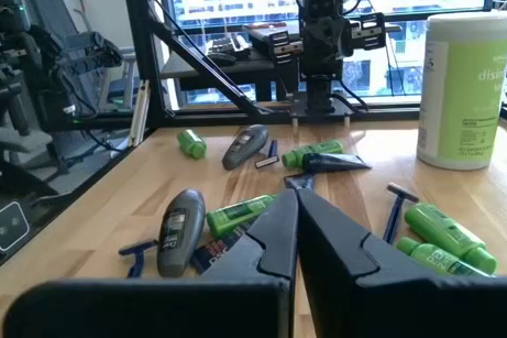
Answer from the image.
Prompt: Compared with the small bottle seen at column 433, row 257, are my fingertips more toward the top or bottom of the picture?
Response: Top.

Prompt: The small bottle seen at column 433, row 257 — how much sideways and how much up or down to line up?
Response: 13.6cm to the right, then 15.1cm down.

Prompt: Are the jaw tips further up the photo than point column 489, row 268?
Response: Yes.

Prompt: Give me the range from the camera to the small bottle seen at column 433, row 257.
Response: 31.2cm.

